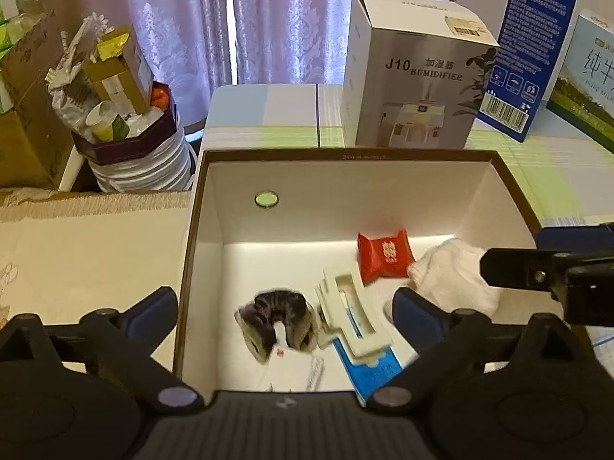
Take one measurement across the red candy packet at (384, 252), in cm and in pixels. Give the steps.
Actual span ≈ 3.6 cm
Endpoints: (382, 237), (389, 277)
Apparent span = √((389 − 382)² + (277 − 237)²) = 41 px
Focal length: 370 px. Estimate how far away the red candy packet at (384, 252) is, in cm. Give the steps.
Distance = focal length × actual span ÷ apparent span = 370 × 3.6 ÷ 41 = 32.5 cm
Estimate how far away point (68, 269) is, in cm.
63.7
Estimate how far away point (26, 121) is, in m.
0.702
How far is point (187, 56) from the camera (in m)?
1.348
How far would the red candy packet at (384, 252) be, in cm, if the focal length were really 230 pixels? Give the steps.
Distance = focal length × actual span ÷ apparent span = 230 × 3.6 ÷ 41 = 20.2 cm
